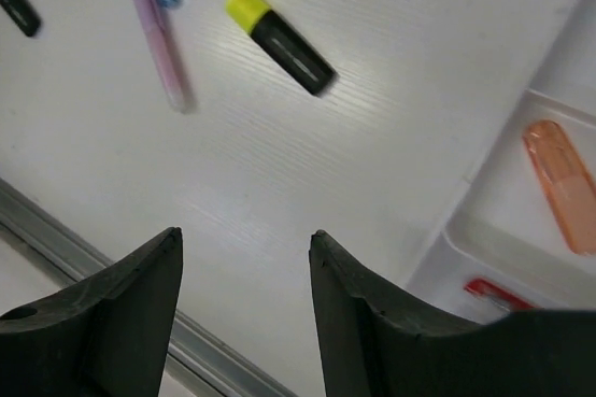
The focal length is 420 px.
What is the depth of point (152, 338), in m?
0.111
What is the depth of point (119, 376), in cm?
8.6
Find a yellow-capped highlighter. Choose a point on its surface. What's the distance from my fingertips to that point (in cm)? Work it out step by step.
Where the fingertips would meet: at (244, 238), depth ≈ 14.9 cm
Yellow-capped highlighter: at (281, 39), depth ≈ 32.1 cm
Ahead = object depth - fingertip depth = 32.1 - 14.9 = 17.2 cm
Right of the fingertips ≈ 2.1 cm
Down from the fingertips ≈ -13.0 cm
Total distance = √(ahead² + right² + down²) = √(17.2² + 2.1² + (-13.0)²) = 21.7 cm
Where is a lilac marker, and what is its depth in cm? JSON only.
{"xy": [158, 45], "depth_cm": 36.9}
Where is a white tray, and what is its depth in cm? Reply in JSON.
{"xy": [510, 150], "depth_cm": 27.3}
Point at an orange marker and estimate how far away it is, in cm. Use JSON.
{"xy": [561, 185], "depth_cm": 25.5}
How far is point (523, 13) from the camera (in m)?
0.266
